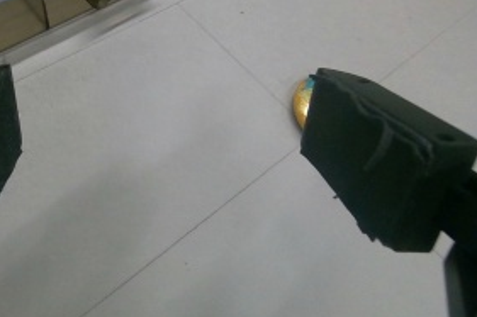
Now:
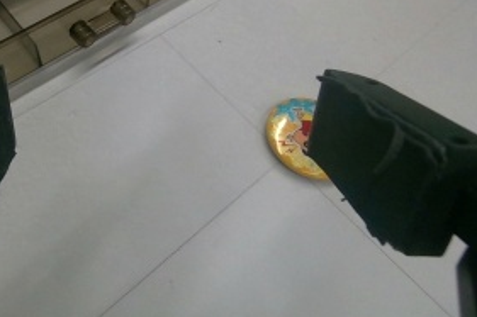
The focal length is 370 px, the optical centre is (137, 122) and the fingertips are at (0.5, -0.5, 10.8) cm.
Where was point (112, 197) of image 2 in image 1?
[123, 169]
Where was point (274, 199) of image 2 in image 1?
[299, 176]
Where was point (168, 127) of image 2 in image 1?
[186, 98]
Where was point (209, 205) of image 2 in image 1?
[230, 182]
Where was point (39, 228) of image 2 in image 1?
[41, 199]
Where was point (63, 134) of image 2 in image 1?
[70, 100]
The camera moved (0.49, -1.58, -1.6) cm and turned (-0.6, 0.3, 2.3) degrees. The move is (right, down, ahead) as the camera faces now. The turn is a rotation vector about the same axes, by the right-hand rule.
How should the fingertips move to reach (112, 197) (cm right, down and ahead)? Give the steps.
Same point in image 1: (123, 169)
Lens distortion: small
With the camera's turn undone = (123, 169) rotated by (0.6, -0.3, -2.3) degrees = (123, 166)
Shift in y = 166 - 197 = -31 px
Pixels from centre = 166 - 122 = 44 px
Depth = (focal length · move down - pixels from centre · move ahead) / shift = (370 · (-1.58) - 44 · (-1.6)) / (-31) = (-584.6 - (-70.4)) / (-31) = -514.2 / (-31) = 16.6 cm
Right of the camera = (x - centre x) · depth / focal length = (112 - 137) · 16.6 / 370 = -1.1 cm
Down from the camera = (y - centre y) · depth / focal length = (197 - 122) · 16.6 / 370 = 3.4 cm
Offset = (right, down, depth) - fingertips = (-1.1, 3.4, 16.6) - (0.5, -0.5, 10.8) = (-1.6, 3.9, 5.8) cm
Between the fingers? no
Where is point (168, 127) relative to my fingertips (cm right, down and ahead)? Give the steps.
Same point in image 1: (186, 98)
Lens distortion: small
With the camera's turn undone = (186, 98) rotated by (0.6, -0.3, -2.3) degrees = (183, 92)
Shift in y = 92 - 127 = -35 px
Pixels from centre = 92 - 122 = -30 px
Depth = (focal length · move down - pixels from centre · move ahead) / shift = (370 · (-1.58) - (-30) · (-1.6)) / (-35) = (-584.6 - 48) / (-35) = -632.6 / (-35) = 18.1 cm
Right of the camera = (x - centre x) · depth / focal length = (168 - 137) · 18.1 / 370 = 1.5 cm
Down from the camera = (y - centre y) · depth / focal length = (127 - 122) · 18.1 / 370 = 0.2 cm
Offset = (right, down, depth) - fingertips = (1.5, 0.2, 18.1) - (0.5, -0.5, 10.8) = (1.0, 0.7, 7.3) cm
Between the fingers? no
